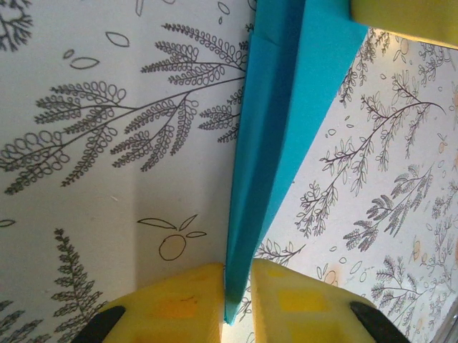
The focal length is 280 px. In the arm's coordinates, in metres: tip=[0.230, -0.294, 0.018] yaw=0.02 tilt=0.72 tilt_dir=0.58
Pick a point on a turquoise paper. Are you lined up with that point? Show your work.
Turquoise paper: pixel (301, 55)
Going straight down, the gripper lands at: (235, 272)
Offset right in the picture ≈ 0.021 m
Offset up in the picture ≈ 0.073 m
Picture right, in the arm's axes = (cos(yaw), sin(yaw)) = (cos(0.02), sin(0.02)) = (1.000, 0.020)
Picture up, in the arm's axes = (-sin(yaw), cos(yaw)) = (-0.020, 1.000)
Move = offset right × picture right + offset up × picture up = 0.021 × (1.000, 0.020) + 0.073 × (-0.020, 1.000) = (0.020, 0.073) m
Goal = tip + move = (0.230, -0.294) + (0.020, 0.073) = (0.250, -0.221) m
Length of the move = √(0.020² + 0.073²) = 0.076 m
Lined up (within 0.02 m)? 0.076 ≥ 0.02, so no
